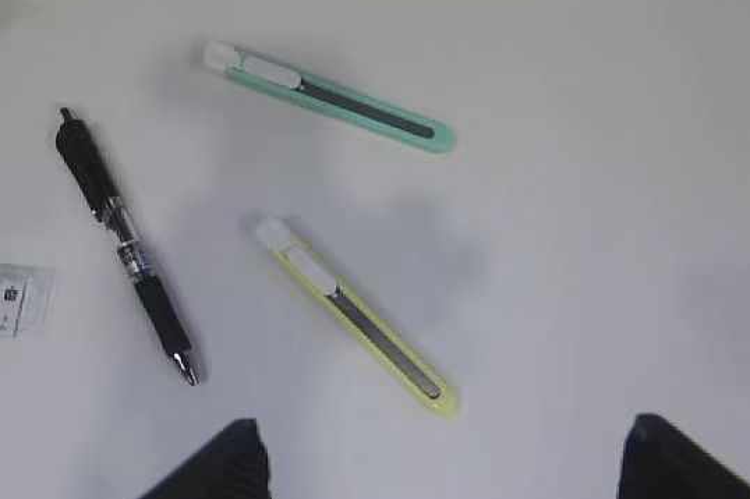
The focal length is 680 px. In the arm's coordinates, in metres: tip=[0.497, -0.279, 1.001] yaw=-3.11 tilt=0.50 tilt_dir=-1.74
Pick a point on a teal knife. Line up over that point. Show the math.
Teal knife: at (328, 98)
Going straight down, the gripper lands at: (388, 373)
Error right in the image ≈ -0.029 m
Error up in the image ≈ 0.139 m
Image right, in the arm's axes = (cos(yaw), sin(yaw)) = (cos(-3.11), sin(-3.11)) = (-1.000, -0.032)
Image up, in the arm's axes = (-sin(yaw), cos(yaw)) = (0.032, -1.000)
Move = error right × image right + error up × image up = -0.029 × (-1.000, -0.032) + 0.139 × (0.032, -1.000) = (0.033, -0.138) m
Target = tip + move = (0.497, -0.279) + (0.033, -0.138) = (0.530, -0.417) m
Length of the move = √(0.033² + (-0.138)²) = 0.142 m
Lined up already (within 0.02 m)? 0.142 ≥ 0.02, so no
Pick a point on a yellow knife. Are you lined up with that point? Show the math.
Yellow knife: at (356, 315)
Going straight down, the gripper lands at: (388, 373)
Error right in the image ≈ -0.015 m
Error up in the image ≈ 0.028 m
Image right, in the arm's axes = (cos(yaw), sin(yaw)) = (cos(-3.11), sin(-3.11)) = (-1.000, -0.032)
Image up, in the arm's axes = (-sin(yaw), cos(yaw)) = (0.032, -1.000)
Move = error right × image right + error up × image up = -0.015 × (-1.000, -0.032) + 0.028 × (0.032, -1.000) = (0.016, -0.028) m
Target = tip + move = (0.497, -0.279) + (0.016, -0.028) = (0.513, -0.307) m
Length of the move = √(0.016² + (-0.028)²) = 0.032 m
Lined up (within 0.02 m)? 0.032 ≥ 0.02, so no
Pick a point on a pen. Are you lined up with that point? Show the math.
Pen: at (127, 251)
Going straight down, the gripper lands at: (388, 373)
Error right in the image ≈ -0.119 m
Error up in the image ≈ 0.059 m
Image right, in the arm's axes = (cos(yaw), sin(yaw)) = (cos(-3.11), sin(-3.11)) = (-1.000, -0.032)
Image up, in the arm's axes = (-sin(yaw), cos(yaw)) = (0.032, -1.000)
Move = error right × image right + error up × image up = -0.119 × (-1.000, -0.032) + 0.059 × (0.032, -1.000) = (0.121, -0.055) m
Target = tip + move = (0.497, -0.279) + (0.121, -0.055) = (0.618, -0.334) m
Length of the move = √(0.121² + (-0.055)²) = 0.133 m
Lined up (within 0.02 m)? 0.133 ≥ 0.02, so no
